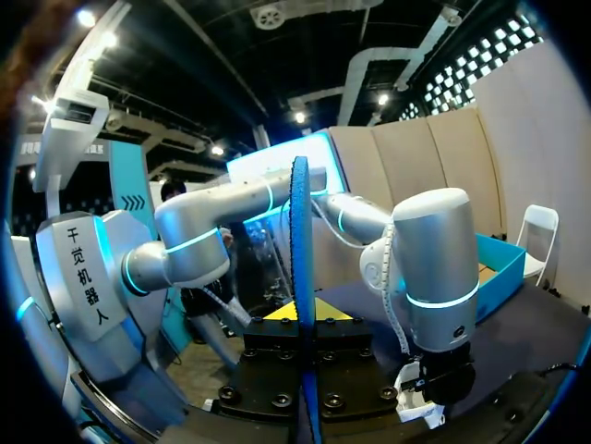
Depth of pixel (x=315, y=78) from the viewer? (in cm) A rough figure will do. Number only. 375
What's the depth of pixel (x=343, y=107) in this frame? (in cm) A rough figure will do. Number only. 473
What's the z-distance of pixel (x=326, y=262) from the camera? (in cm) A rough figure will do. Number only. 215
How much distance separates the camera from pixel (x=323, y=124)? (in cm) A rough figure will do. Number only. 524
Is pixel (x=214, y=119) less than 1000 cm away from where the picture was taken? Yes
